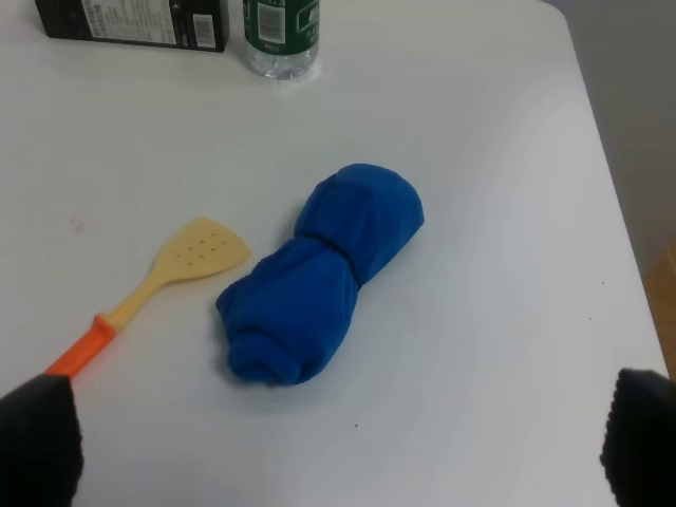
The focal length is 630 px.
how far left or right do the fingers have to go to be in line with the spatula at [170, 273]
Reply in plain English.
To line the gripper up with the spatula at [170, 273], it needs to move 11.1 cm to the left.
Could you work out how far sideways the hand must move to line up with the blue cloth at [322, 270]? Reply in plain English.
The arm's lateral step to align the jaws with the blue cloth at [322, 270] is 1.1 cm to the left.
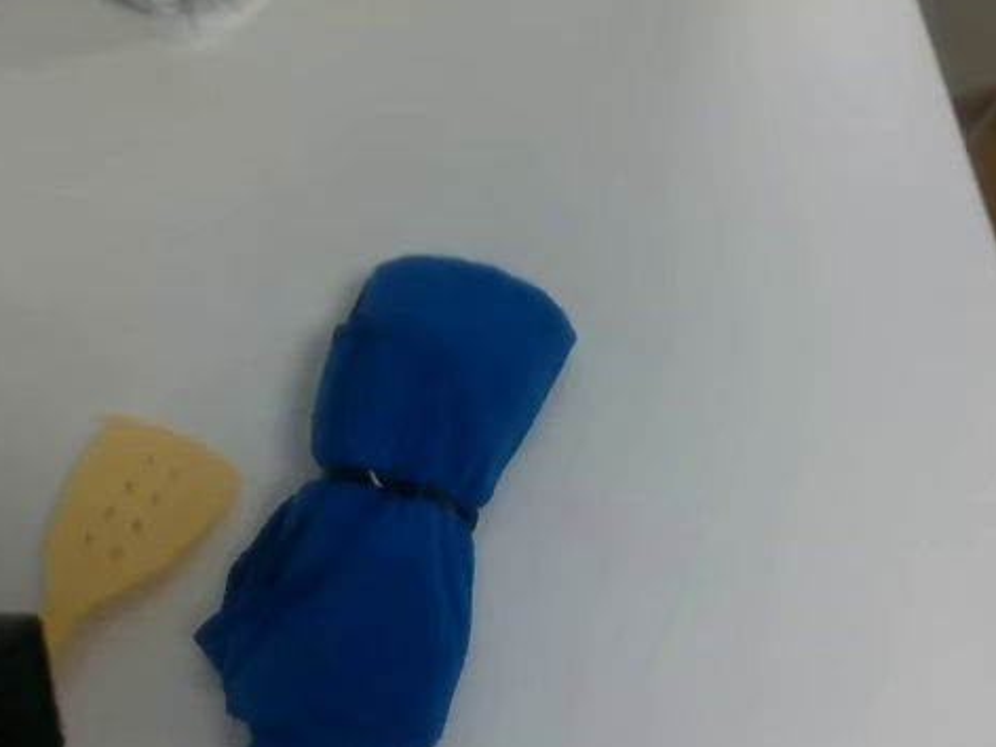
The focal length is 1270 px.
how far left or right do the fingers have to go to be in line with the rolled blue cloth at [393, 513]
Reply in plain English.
To line the gripper up with the rolled blue cloth, it needs to move 5.1 cm to the left.
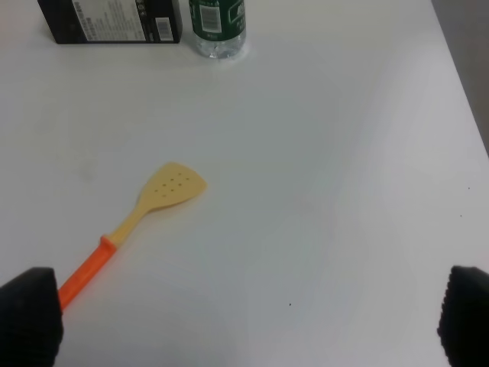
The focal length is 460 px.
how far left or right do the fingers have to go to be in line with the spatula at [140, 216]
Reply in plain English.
To line the gripper up with the spatula at [140, 216], it needs to move 9.5 cm to the left.
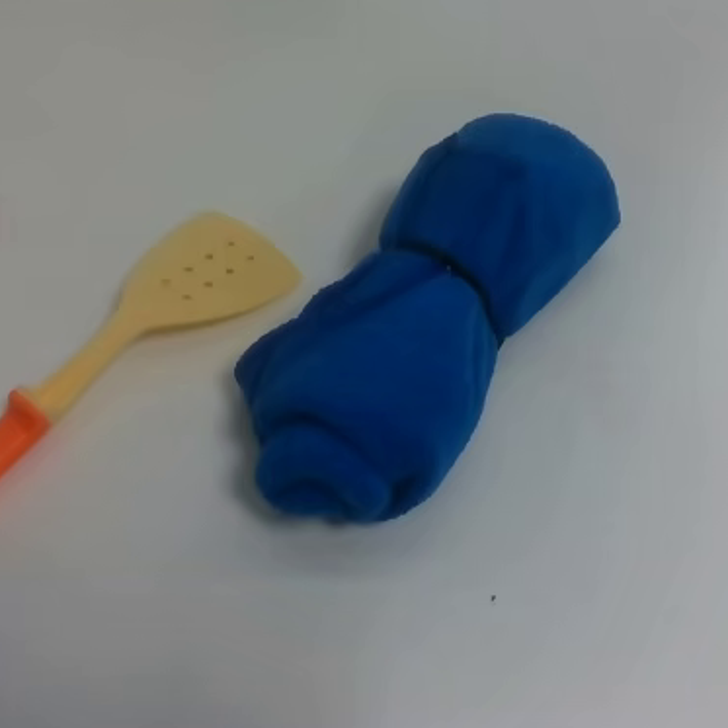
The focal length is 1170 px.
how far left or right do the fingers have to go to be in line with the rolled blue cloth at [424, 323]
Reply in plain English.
To line the gripper up with the rolled blue cloth at [424, 323], it needs to move 1.4 cm to the left.
